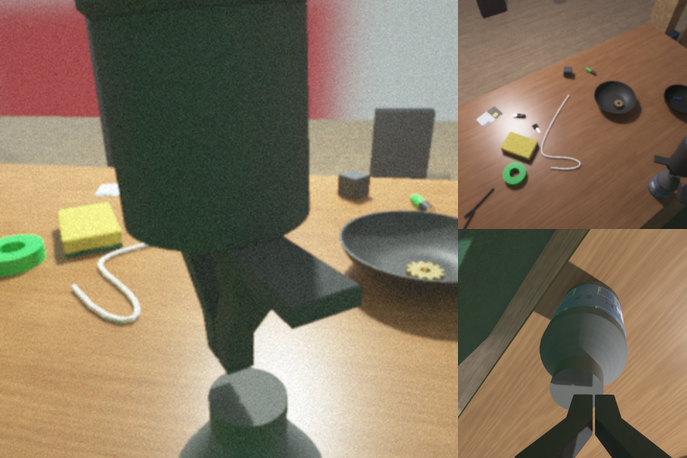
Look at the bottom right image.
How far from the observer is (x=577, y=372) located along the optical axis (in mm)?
124

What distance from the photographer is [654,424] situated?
1.005 ft

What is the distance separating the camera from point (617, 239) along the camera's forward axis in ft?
0.696

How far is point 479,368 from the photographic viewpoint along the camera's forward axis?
127.3cm

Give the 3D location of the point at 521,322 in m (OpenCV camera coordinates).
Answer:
(-0.238, -0.097, 1.116)

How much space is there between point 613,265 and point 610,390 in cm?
14.9

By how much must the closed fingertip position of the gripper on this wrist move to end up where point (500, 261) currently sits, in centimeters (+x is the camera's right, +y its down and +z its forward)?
(-17.2, -21.5, 42.5)

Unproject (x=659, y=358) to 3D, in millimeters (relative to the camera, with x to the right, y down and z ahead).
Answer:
(98, 17, 261)

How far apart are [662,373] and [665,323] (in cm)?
6.3

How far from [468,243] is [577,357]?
0.995 feet

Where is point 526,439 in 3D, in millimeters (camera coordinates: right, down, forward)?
(-68, 141, 351)

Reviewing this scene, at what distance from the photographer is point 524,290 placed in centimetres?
104.1

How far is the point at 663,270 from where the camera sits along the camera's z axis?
0.716ft

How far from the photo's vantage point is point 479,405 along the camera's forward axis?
331 mm

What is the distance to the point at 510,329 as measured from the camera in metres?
1.140

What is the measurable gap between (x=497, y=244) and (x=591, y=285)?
316 mm

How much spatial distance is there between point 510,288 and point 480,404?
612 millimetres

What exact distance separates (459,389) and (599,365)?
140.5 centimetres

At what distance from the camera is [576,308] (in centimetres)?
16.0
